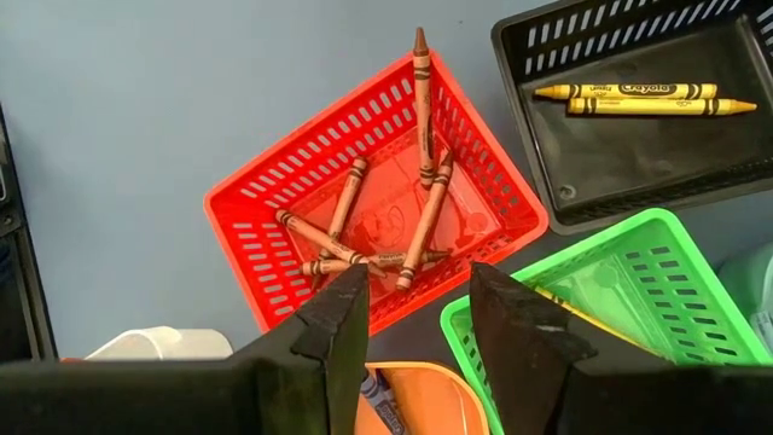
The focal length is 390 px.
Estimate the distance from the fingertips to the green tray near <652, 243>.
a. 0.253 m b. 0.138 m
b
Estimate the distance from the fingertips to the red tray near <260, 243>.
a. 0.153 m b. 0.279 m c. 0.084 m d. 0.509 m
a
